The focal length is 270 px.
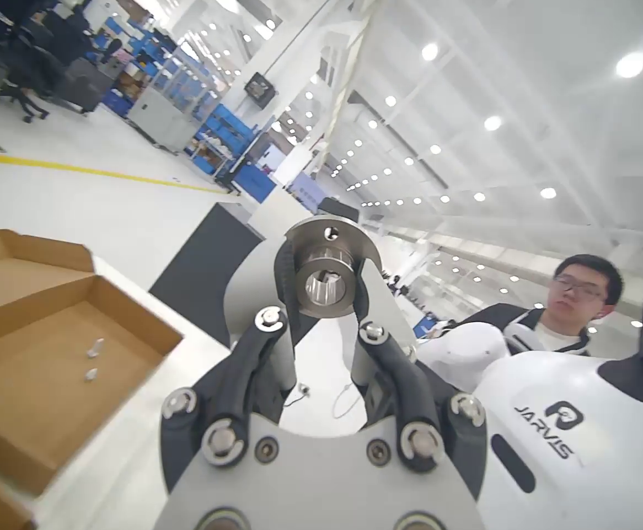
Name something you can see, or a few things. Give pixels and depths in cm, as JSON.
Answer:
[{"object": "flanged hub", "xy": [326, 230], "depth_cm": 13.2}]

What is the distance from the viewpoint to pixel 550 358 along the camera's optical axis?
13.48 inches

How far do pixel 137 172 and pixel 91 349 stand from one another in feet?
12.799

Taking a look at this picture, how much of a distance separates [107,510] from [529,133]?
5780 mm

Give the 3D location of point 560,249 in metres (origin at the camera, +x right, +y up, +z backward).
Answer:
(5.079, 0.337, -5.356)

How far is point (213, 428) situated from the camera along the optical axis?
6.0cm

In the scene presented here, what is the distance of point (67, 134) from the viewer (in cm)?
275.9

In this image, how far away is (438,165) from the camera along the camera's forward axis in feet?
20.631

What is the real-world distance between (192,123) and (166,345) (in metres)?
6.007

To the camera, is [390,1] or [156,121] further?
[156,121]

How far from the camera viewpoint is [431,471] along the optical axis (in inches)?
2.17

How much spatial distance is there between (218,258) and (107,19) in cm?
444.8

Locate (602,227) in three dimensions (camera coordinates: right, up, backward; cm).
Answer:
(494.0, 66.7, -428.5)

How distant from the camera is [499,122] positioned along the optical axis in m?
4.348

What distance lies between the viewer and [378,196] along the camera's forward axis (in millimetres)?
7866

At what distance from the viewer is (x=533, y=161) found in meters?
4.434

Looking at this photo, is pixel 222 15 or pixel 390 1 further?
pixel 222 15

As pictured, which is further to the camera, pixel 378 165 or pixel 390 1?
pixel 378 165
